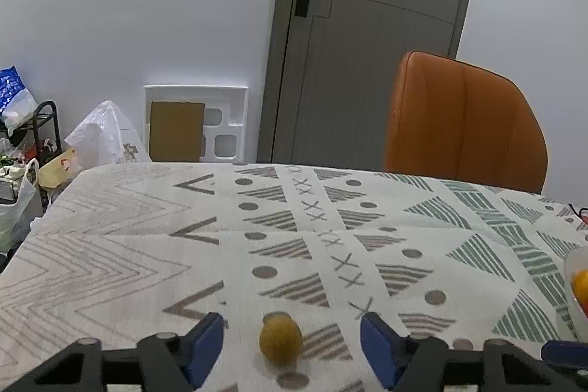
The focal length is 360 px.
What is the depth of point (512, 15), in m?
1.036
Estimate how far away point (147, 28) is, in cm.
124.0
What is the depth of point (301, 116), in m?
1.575
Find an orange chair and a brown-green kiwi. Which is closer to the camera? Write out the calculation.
Orange chair: at (462, 125), depth ≈ 70.1 cm
Brown-green kiwi: at (281, 340), depth ≈ 19.3 cm
Comparison: 19.3 < 70.1
Answer: brown-green kiwi
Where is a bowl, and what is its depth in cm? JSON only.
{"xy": [575, 260], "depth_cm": 28.3}
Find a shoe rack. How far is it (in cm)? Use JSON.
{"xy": [8, 139], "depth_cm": 122.6}
